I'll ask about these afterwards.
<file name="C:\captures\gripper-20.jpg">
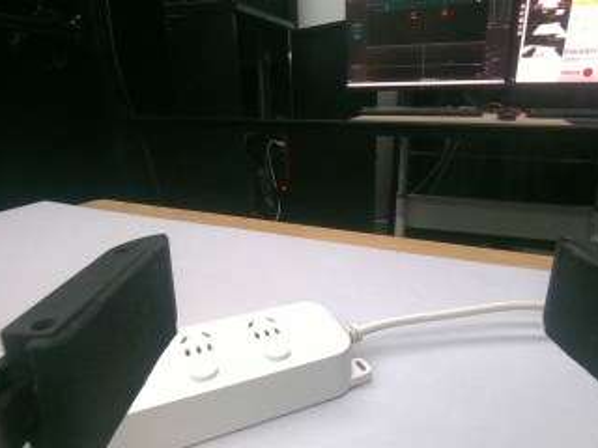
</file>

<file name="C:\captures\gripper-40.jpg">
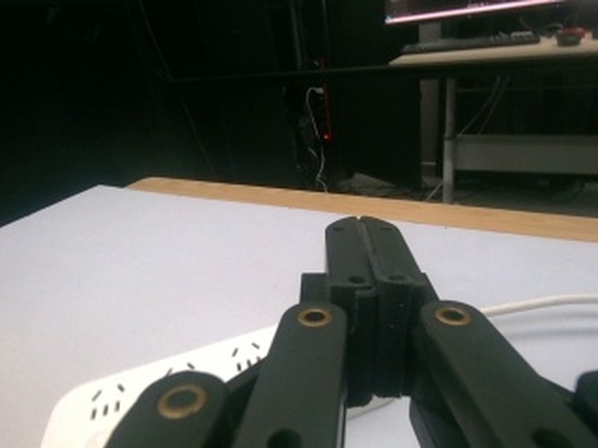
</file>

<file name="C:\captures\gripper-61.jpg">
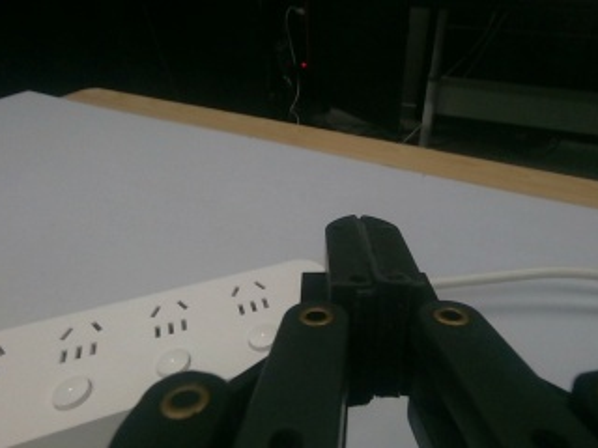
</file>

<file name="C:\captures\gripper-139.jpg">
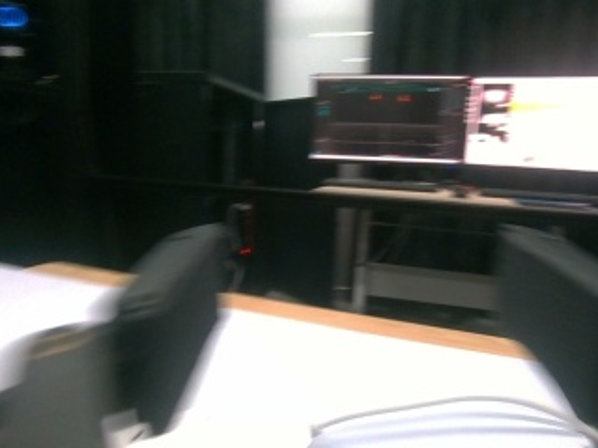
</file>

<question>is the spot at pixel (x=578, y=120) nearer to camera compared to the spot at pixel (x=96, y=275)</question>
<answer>no</answer>
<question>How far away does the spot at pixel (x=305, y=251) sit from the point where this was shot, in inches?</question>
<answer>88.5</answer>
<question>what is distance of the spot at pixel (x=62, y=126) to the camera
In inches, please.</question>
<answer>59.6</answer>
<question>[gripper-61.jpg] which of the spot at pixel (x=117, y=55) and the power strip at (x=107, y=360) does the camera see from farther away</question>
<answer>spot at pixel (x=117, y=55)</answer>
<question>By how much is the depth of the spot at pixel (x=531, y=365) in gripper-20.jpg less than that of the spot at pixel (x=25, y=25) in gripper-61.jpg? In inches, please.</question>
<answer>38.7</answer>
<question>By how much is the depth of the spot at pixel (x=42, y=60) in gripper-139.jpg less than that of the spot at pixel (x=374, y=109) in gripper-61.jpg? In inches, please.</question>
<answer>23.5</answer>
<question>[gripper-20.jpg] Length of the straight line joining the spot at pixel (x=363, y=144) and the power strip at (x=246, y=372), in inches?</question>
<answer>77.4</answer>
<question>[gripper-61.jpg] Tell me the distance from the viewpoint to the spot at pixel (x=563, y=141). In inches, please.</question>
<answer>64.9</answer>
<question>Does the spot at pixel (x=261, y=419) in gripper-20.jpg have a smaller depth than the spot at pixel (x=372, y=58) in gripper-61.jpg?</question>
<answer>yes</answer>
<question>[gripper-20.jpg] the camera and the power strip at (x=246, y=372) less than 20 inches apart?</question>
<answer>yes</answer>
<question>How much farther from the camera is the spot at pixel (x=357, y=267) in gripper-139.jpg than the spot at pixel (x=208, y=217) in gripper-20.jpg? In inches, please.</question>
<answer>46.9</answer>
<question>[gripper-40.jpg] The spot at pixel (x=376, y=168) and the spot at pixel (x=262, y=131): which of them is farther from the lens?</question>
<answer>spot at pixel (x=376, y=168)</answer>
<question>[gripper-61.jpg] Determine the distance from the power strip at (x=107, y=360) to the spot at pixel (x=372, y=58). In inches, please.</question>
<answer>79.0</answer>
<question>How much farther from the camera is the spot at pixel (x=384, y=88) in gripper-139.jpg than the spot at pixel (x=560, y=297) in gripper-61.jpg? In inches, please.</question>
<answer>57.9</answer>
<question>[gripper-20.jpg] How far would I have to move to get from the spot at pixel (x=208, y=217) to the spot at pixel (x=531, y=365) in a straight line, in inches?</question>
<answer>20.1</answer>
